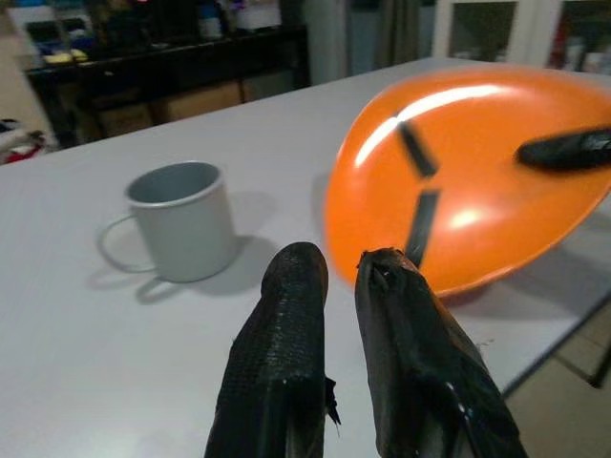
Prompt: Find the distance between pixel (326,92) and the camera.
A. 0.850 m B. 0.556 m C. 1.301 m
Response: A

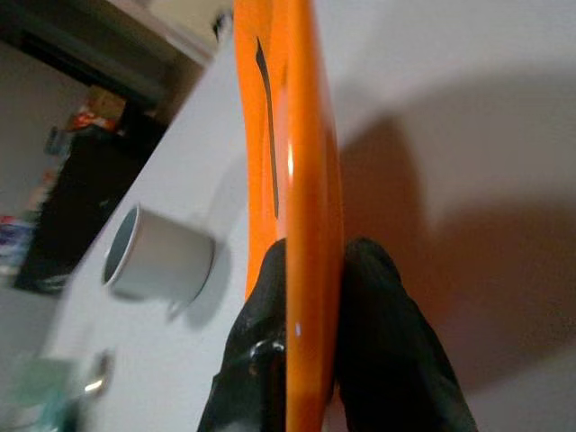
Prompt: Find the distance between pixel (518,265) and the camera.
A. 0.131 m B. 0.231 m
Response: A

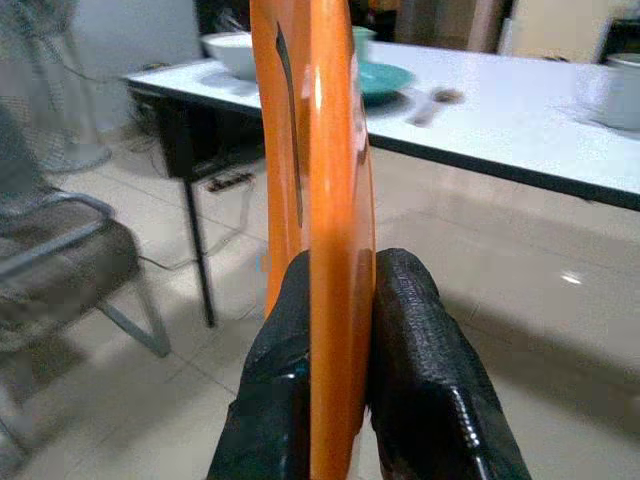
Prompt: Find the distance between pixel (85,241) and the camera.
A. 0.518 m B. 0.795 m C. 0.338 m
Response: B

